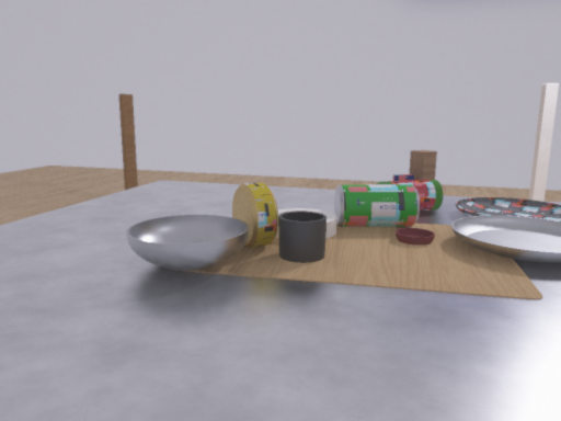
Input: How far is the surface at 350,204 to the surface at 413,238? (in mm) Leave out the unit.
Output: 112
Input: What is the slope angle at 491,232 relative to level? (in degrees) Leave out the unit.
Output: 2
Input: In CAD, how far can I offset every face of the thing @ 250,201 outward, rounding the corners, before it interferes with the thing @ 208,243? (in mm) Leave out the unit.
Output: 9
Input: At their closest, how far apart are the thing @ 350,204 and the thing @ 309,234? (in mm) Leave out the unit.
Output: 109
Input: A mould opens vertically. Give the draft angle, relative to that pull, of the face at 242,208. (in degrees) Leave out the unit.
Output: 0
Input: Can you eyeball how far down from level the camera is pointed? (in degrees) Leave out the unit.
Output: 12
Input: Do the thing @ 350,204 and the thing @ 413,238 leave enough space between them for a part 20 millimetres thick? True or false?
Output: true
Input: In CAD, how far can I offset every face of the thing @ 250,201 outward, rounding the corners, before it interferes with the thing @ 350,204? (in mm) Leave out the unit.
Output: 132
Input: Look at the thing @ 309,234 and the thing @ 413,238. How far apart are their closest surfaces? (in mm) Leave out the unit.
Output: 123
